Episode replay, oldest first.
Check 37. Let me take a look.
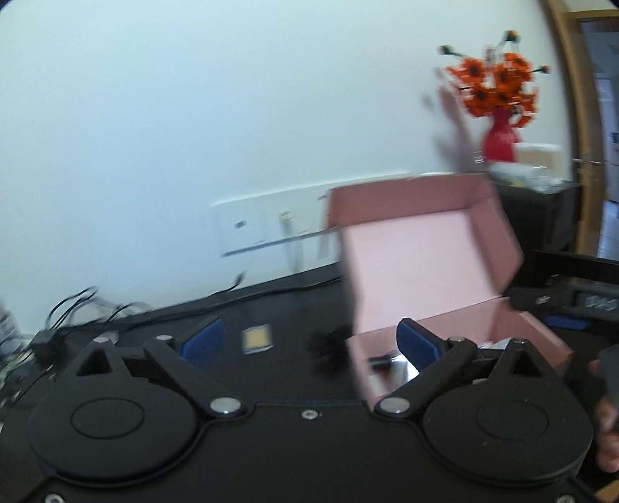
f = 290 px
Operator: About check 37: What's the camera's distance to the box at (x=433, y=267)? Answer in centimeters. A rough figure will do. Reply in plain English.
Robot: The distance from the camera to the box at (x=433, y=267) is 28 cm.
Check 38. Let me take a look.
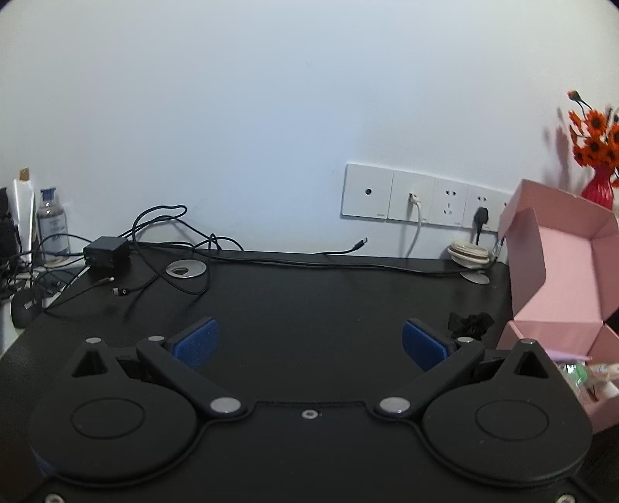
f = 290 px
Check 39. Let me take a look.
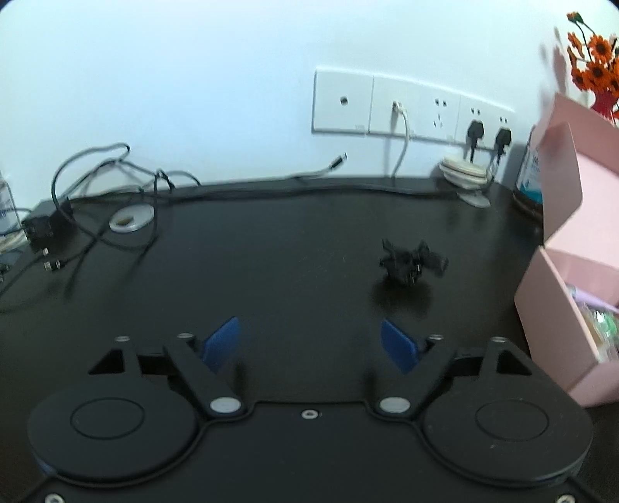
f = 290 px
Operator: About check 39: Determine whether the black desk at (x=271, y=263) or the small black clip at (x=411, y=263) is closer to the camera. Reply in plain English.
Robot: Depth-wise, of the black desk at (x=271, y=263) and the small black clip at (x=411, y=263), the nearer is the small black clip.
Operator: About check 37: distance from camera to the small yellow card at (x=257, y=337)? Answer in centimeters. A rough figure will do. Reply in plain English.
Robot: The depth of the small yellow card at (x=257, y=337) is 36 cm.
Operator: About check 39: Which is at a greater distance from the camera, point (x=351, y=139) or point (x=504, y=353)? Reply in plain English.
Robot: Between point (x=351, y=139) and point (x=504, y=353), the one lying at greater depth is point (x=351, y=139).
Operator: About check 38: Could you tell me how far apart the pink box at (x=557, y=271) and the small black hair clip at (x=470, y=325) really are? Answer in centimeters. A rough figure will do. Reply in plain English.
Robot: The small black hair clip at (x=470, y=325) lies at a distance from the pink box at (x=557, y=271) of about 12 cm.
